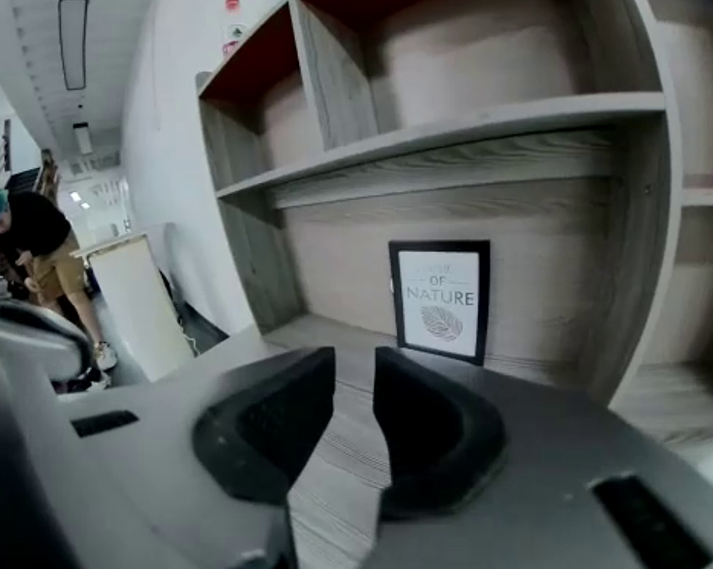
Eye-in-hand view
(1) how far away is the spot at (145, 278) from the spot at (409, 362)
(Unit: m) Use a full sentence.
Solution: Going straight from the spot at (409, 362) to the spot at (145, 278) covers 1.358 m.
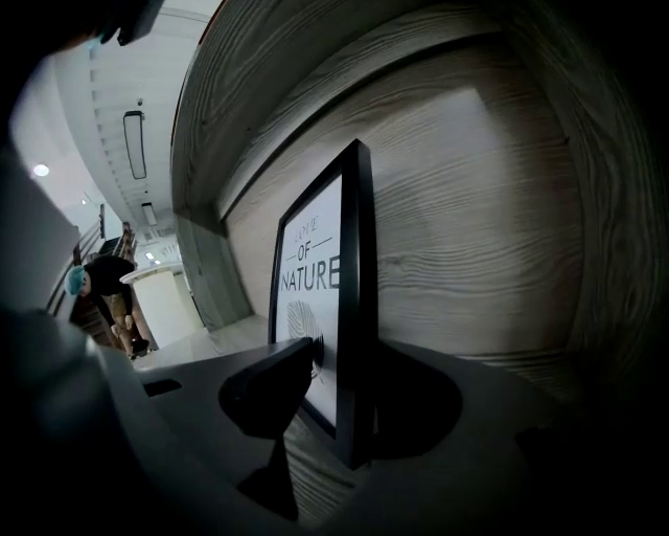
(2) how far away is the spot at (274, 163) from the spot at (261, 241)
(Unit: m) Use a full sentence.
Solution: Going straight from the spot at (261, 241) to the spot at (274, 163) covers 0.136 m.
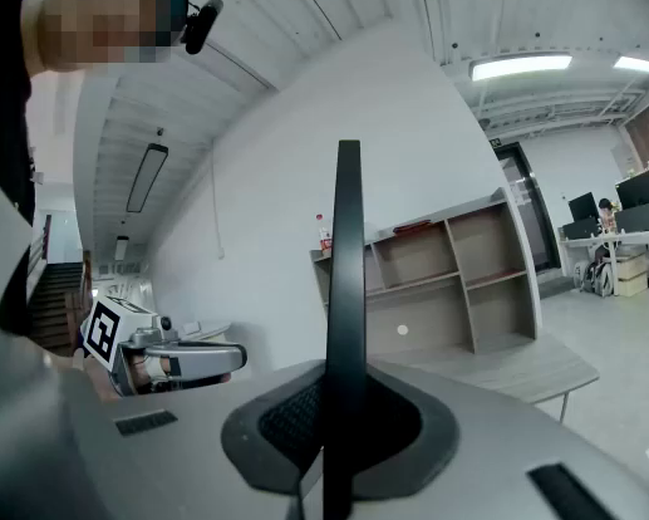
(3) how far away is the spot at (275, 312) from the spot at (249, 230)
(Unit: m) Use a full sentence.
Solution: Going straight from the spot at (249, 230) to the spot at (275, 312) covers 0.658 m.
